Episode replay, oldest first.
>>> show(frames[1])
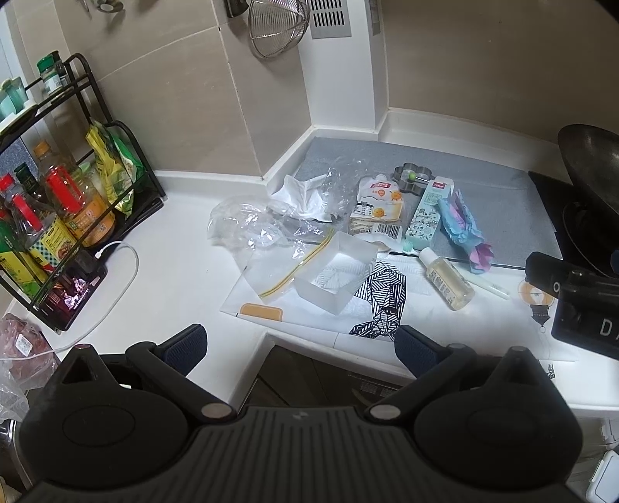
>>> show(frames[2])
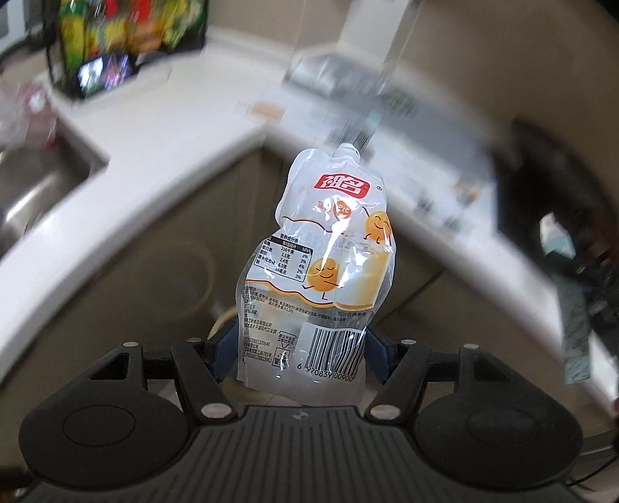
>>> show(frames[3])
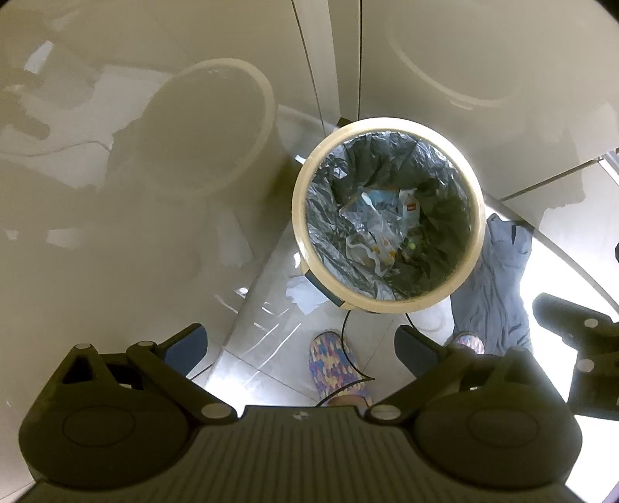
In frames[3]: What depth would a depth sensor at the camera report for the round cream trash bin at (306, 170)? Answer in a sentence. I'd say 0.425 meters.
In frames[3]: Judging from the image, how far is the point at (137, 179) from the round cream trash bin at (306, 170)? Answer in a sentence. That's roughly 0.277 meters.
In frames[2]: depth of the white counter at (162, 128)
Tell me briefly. Around 0.401 meters.
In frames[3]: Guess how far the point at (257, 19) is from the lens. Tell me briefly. Roughly 0.197 meters.
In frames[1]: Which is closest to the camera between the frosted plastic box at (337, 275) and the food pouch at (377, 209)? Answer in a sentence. The frosted plastic box is closer.
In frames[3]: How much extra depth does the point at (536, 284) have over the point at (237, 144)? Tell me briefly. 0.251 meters farther.
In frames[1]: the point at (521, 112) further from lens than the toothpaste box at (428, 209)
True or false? true
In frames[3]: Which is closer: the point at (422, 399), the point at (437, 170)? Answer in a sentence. It's the point at (422, 399).
